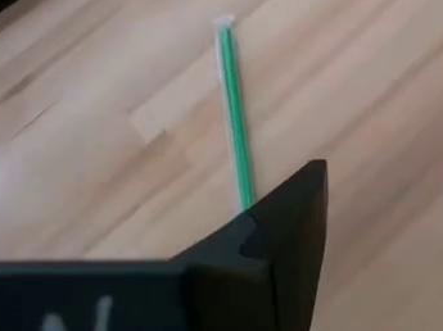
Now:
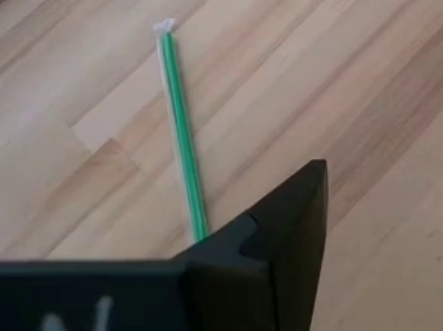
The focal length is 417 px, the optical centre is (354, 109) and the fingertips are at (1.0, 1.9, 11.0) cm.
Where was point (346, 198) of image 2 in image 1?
[409, 206]
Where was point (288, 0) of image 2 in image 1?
[353, 2]
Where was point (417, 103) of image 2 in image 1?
out of view
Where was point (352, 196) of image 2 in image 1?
[416, 206]
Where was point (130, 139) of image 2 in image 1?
[186, 130]
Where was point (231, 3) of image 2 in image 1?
[293, 2]
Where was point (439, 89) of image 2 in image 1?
out of view
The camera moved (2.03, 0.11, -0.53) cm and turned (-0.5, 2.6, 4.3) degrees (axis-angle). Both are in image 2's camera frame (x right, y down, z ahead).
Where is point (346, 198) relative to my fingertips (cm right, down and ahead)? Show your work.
Match in image 1: (409, 206)
Lens distortion: small
Corrected for the turn = (409, 206) rotated by (0.5, -2.6, -4.3) degrees = (397, 198)
Parallax in x = 397 - 346 = 51 px
Pixels from centre = 397 - 354 = 43 px
Depth = (focal length * move right - pixels from centre * move ahead) / parallax = (417 * 2.03 - 43 * (-0.53)) / 51 = (846.51 - (-22.79)) / 51 = 869.3 / 51 = 17.0 cm
Right of the camera = (x - centre x) * depth / focal length = (346 - 354) * 17.0 / 417 = -0.3 cm
Down from the camera = (y - centre y) * depth / focal length = (198 - 109) * 17.0 / 417 = 3.6 cm
Offset = (right, down, depth) - fingertips = (-0.3, 3.6, 17.0) - (1.0, 1.9, 11.0) = (-1.3, 1.7, 6.0) cm
If I closed now, would that point be between the fingertips? no
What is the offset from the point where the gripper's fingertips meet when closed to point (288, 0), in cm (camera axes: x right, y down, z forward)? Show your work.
Match in image 1: (353, 2)
Lens distortion: small
Corrected for the turn = (353, 2) rotated by (0.5, -2.6, -4.3) degrees = (326, -1)
Parallax in x = 326 - 288 = 38 px
Pixels from centre = 326 - 354 = -28 px
Depth = (focal length * move right - pixels from centre * move ahead) / parallax = (417 * 2.03 - (-28) * (-0.53)) / 38 = (846.51 - 14.84) / 38 = 831.67 / 38 = 21.9 cm
Right of the camera = (x - centre x) * depth / focal length = (288 - 354) * 21.9 / 417 = -3.5 cm
Down from the camera = (y - centre y) * depth / focal length = (0 - 109) * 21.9 / 417 = -5.7 cm
Offset = (right, down, depth) - fingertips = (-3.5, -5.7, 21.9) - (1.0, 1.9, 11.0) = (-4.5, -7.6, 10.9) cm
If I closed now, would that point be between the fingertips? no
